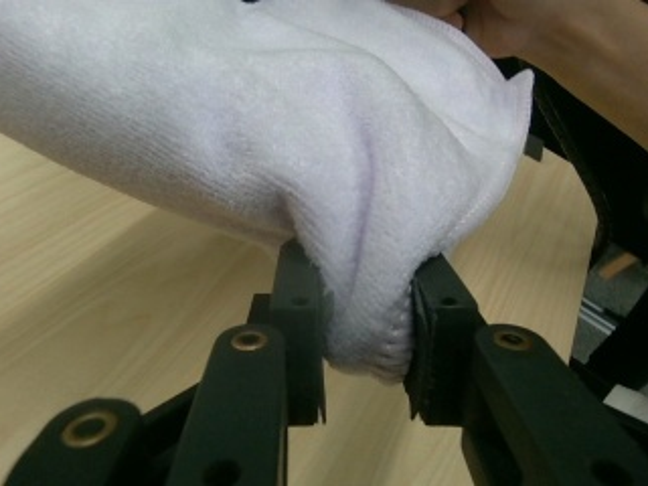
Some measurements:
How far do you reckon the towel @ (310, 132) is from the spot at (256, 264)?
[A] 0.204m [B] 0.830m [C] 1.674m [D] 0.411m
[A] 0.204m

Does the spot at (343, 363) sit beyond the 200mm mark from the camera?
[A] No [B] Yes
[A] No

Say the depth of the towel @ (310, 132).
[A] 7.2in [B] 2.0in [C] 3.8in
[C] 3.8in

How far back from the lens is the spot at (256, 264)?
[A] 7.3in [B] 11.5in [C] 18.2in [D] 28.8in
[B] 11.5in

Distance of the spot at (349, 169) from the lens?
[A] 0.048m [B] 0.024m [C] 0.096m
[C] 0.096m

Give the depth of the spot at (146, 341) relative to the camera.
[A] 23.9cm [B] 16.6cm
[A] 23.9cm

